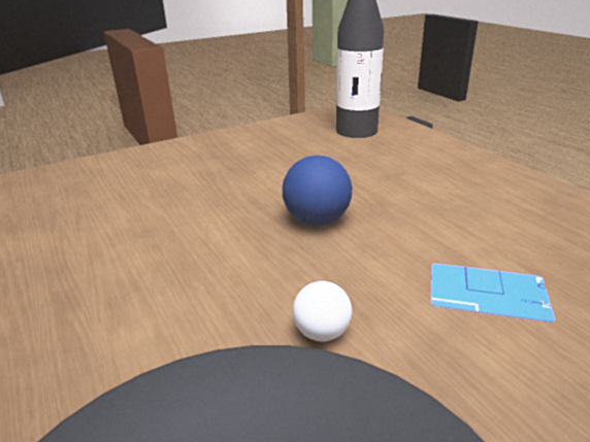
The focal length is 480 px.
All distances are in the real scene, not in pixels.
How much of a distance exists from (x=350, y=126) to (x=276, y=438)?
47.0 cm

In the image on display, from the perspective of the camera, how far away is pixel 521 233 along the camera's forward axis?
437 mm

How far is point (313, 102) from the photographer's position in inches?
114.17

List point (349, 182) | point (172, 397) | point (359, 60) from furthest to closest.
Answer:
point (359, 60)
point (349, 182)
point (172, 397)

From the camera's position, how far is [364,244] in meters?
0.428

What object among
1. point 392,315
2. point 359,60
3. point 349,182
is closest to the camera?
point 392,315

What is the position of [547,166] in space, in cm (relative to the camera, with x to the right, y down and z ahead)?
(108.7, -23.6, 202.4)

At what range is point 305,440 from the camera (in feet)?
0.844

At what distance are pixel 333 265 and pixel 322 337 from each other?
10.1 centimetres

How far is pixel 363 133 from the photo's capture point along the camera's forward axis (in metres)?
0.652

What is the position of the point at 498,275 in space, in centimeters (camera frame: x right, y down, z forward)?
(16.5, 4.4, 38.3)

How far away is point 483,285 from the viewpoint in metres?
0.372

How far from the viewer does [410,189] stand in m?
0.520

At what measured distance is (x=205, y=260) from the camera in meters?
0.415

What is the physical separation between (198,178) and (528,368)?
0.393 metres

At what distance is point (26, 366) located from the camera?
1.040ft

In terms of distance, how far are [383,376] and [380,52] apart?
45.9 centimetres

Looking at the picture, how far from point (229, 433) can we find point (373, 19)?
19.94 inches

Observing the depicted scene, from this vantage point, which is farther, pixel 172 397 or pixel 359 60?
pixel 359 60

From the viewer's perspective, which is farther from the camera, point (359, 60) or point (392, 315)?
point (359, 60)

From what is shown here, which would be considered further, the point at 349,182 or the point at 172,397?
the point at 349,182

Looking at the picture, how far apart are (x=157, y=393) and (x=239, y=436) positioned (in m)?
0.053

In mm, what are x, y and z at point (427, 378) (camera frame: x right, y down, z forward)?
(83, 99, 297)
